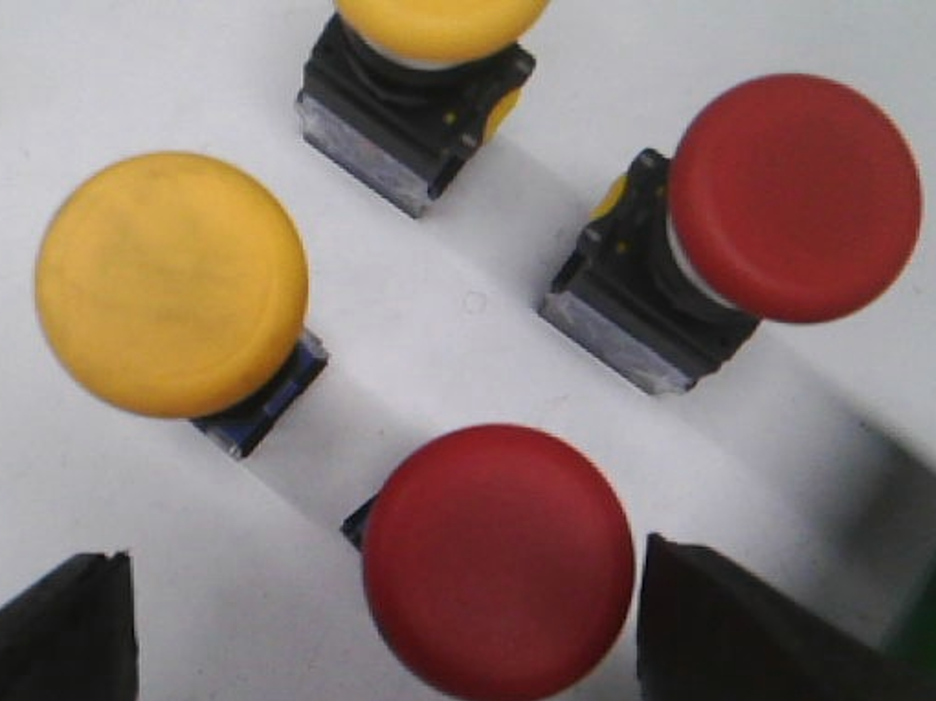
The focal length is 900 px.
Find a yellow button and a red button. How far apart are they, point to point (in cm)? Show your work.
Yellow button: at (173, 261), depth ≈ 12.6 cm
Red button: at (496, 542), depth ≈ 12.4 cm
Offset in the image plane ≈ 5.9 cm
Depth offset = 12.6 − 12.4 = 0.2 cm
Distance = √(offset in the image plane² + depth offset²) = √(5.9² + 0.2²) = 5.9 cm
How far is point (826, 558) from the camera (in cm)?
20.5
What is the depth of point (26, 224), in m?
0.20
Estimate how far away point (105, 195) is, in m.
0.13
